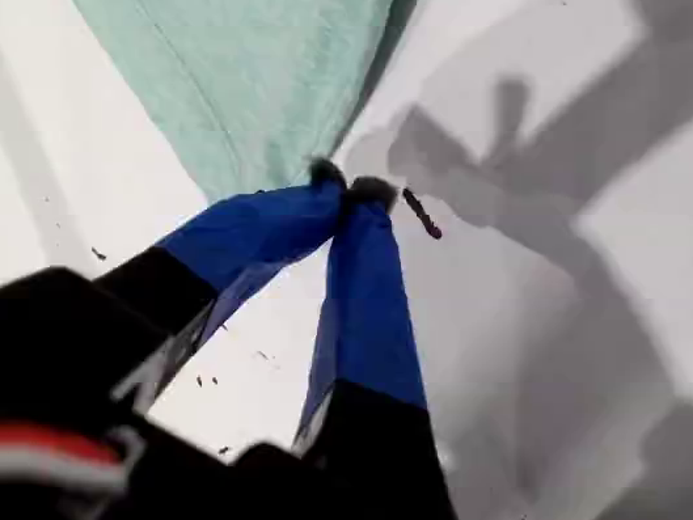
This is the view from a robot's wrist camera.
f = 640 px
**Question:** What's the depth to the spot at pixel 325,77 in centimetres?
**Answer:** 16.6 centimeters

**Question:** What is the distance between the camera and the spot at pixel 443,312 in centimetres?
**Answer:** 16.8 centimeters

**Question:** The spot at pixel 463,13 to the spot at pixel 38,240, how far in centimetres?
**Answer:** 24.0 centimeters

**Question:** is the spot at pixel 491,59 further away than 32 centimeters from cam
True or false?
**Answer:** false

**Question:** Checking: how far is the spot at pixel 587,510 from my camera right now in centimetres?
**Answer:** 15.6 centimeters

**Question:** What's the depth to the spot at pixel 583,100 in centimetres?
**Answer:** 13.2 centimeters

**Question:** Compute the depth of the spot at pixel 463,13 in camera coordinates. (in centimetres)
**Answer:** 14.2 centimeters

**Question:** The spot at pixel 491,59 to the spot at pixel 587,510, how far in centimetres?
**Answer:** 10.8 centimeters

